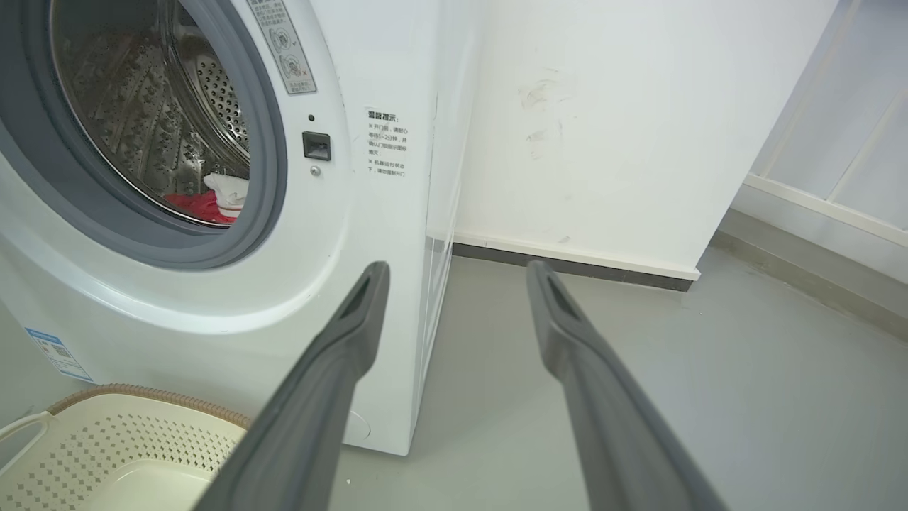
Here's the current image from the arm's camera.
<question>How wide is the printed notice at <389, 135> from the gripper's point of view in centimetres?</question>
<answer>3.1 centimeters</answer>
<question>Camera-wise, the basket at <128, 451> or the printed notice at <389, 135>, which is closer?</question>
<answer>the printed notice</answer>
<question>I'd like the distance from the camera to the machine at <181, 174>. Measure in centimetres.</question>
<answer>62.4 centimeters</answer>
